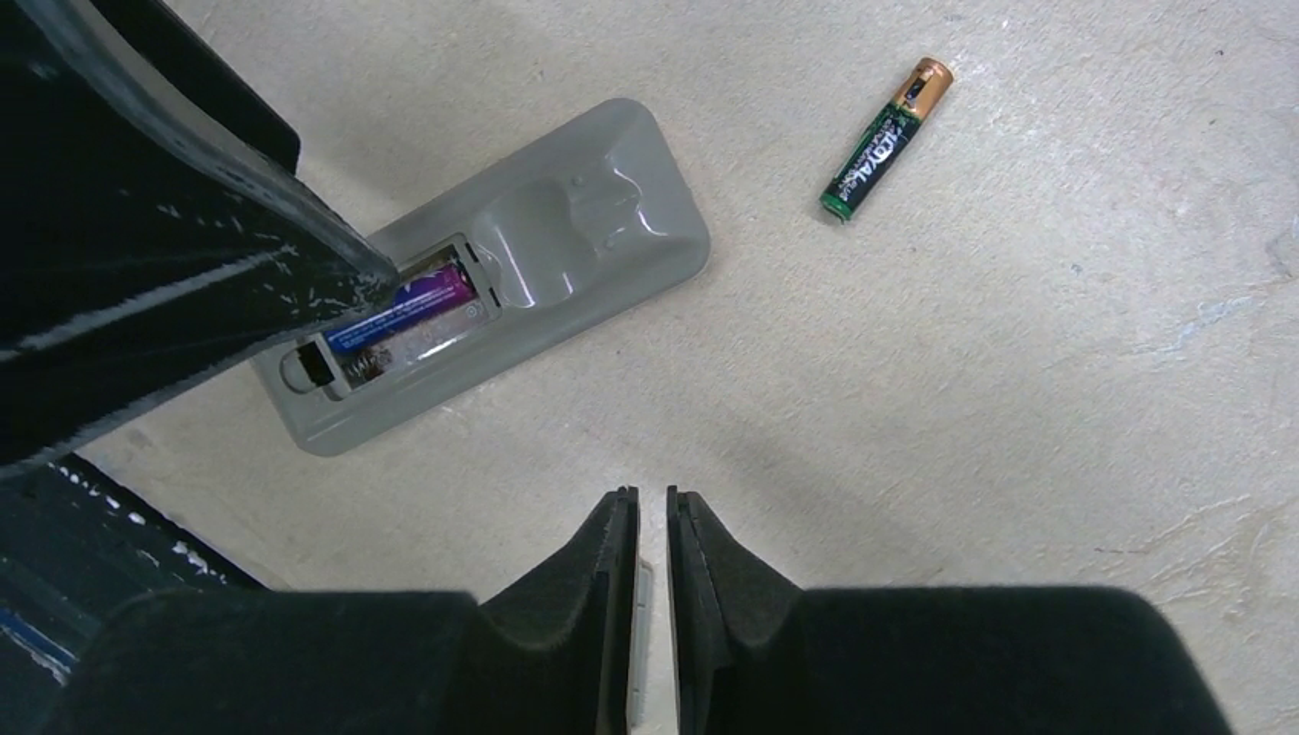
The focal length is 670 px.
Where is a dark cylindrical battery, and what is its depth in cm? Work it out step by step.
Pixel: (904, 114)
Endpoints: (830, 210), (942, 64)
Span in the image = sqrt((942 - 830)^2 + (210 - 64)^2) = 184 px
Physical span ≈ 4.3 cm
Distance = focal length * physical span / span in the image = 670 * 4.3 / 184 = 15.7 cm
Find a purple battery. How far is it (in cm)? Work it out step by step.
Pixel: (440, 290)
Endpoints: (327, 340), (467, 278)
Span in the image = sqrt((467 - 327)^2 + (340 - 278)^2) = 153 px
Physical span ≈ 4.2 cm
Distance = focal length * physical span / span in the image = 670 * 4.2 / 153 = 18.4 cm
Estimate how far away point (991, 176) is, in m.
0.172
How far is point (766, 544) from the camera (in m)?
0.196
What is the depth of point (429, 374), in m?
0.184
